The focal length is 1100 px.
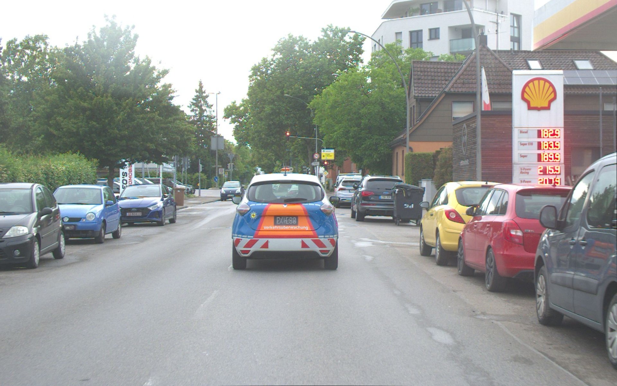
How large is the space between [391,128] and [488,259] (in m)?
56.8

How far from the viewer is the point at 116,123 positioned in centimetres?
5023

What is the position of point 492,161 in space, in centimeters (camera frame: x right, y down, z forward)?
(678, -100, 4004)

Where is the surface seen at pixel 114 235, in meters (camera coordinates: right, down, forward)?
(-4.76, 1.13, 27.27)

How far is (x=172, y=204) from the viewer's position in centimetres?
3768

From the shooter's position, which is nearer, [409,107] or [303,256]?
[303,256]

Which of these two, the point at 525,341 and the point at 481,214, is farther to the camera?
the point at 481,214

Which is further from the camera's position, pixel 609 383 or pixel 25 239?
pixel 25 239

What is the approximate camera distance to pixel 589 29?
25.9m

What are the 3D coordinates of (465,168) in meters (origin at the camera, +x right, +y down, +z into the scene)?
(6.64, -0.85, 46.05)

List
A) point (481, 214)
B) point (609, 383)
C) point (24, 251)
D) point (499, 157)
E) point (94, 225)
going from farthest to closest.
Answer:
1. point (499, 157)
2. point (94, 225)
3. point (24, 251)
4. point (481, 214)
5. point (609, 383)

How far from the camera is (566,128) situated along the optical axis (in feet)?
122

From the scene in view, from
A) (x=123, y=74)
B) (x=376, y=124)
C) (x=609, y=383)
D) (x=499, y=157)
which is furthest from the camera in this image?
(x=376, y=124)

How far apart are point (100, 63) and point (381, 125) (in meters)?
25.8

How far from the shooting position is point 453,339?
415 inches

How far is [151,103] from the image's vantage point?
50944 mm

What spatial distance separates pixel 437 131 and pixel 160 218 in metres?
28.5

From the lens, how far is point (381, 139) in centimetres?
7099

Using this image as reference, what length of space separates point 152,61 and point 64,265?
34.5 metres

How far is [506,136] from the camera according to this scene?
40035 millimetres

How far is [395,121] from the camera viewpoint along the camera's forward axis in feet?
235

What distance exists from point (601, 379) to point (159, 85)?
1751 inches

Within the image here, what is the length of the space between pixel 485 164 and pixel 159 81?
57.4ft
